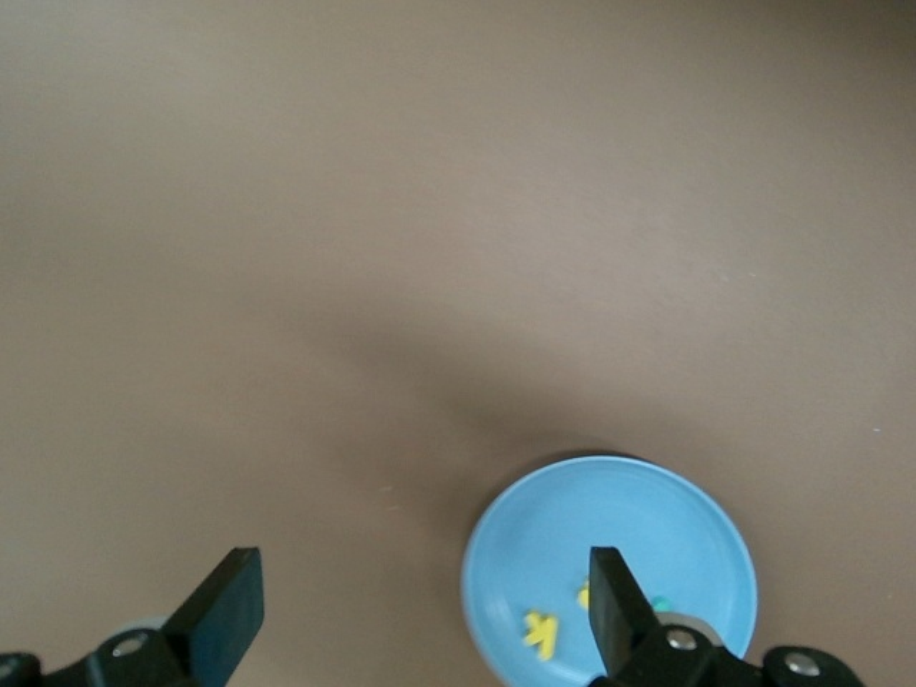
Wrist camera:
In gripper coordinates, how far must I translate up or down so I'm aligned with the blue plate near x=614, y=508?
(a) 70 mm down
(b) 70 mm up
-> (a) 70 mm down
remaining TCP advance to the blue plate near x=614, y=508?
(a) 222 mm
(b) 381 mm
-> (a) 222 mm
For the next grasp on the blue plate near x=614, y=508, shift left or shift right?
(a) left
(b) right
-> (b) right
